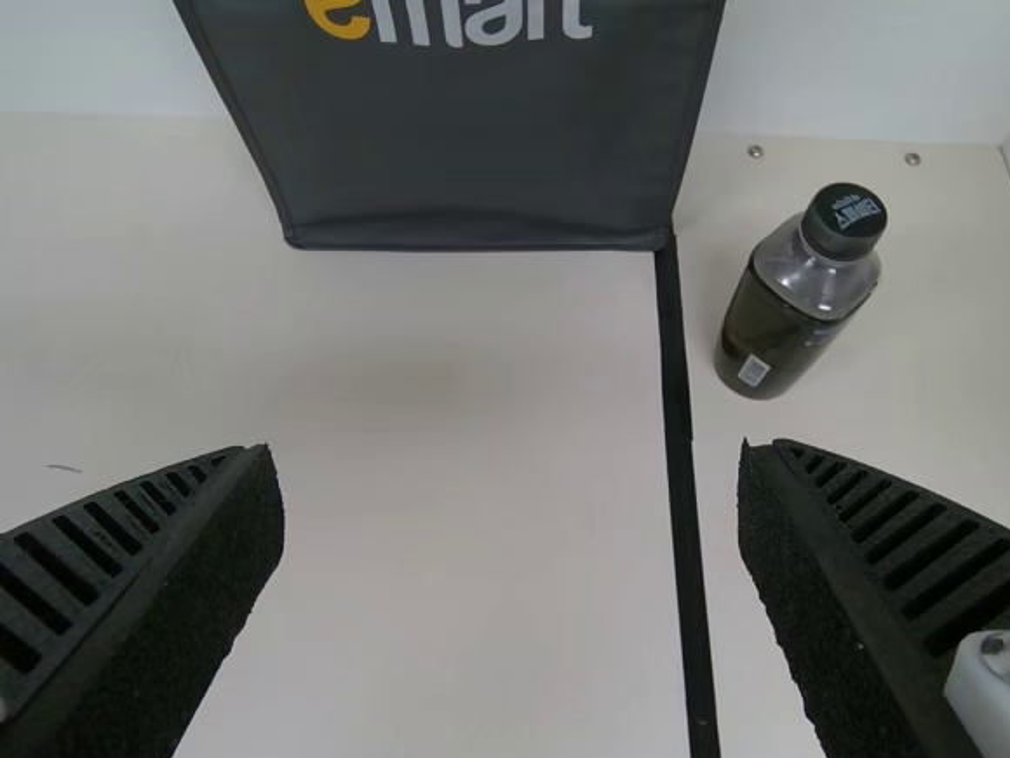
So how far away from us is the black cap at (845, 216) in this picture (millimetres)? 349 millimetres.
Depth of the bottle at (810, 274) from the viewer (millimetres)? 370 millimetres, roughly.
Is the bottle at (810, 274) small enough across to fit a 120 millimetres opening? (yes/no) yes
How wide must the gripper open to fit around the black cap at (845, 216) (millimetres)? Roughly 39 millimetres.
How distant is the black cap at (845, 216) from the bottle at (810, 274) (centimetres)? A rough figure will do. approx 3 centimetres
